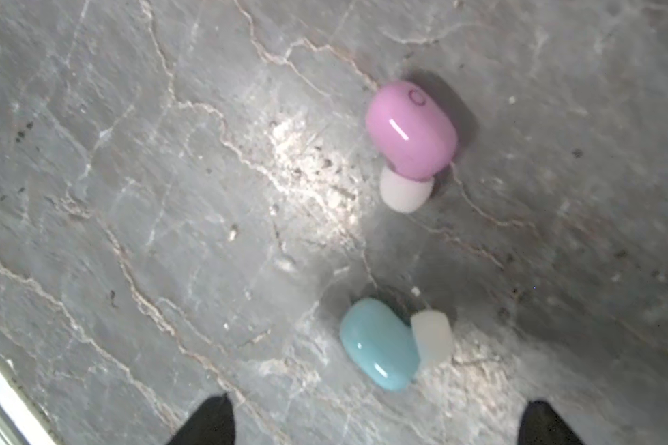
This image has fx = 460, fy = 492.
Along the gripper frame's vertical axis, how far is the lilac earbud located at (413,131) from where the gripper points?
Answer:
Up by 0.050 metres
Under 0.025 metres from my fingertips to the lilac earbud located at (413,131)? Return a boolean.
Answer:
False
